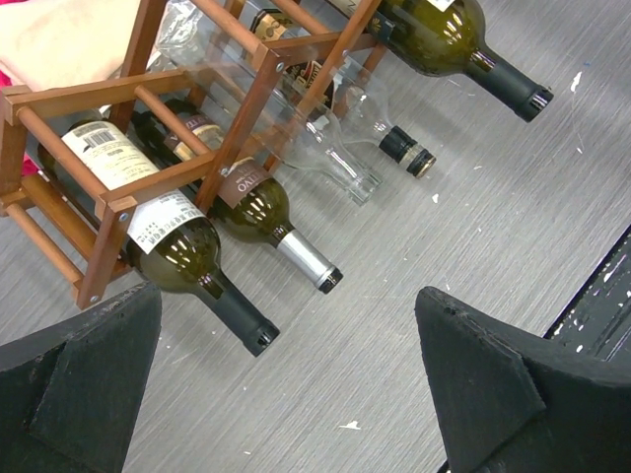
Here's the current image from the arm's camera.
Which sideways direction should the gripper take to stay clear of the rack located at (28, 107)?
Right
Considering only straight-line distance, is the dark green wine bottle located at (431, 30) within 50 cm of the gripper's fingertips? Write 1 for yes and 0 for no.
1
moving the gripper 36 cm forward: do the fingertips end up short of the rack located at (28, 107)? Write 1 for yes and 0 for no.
0
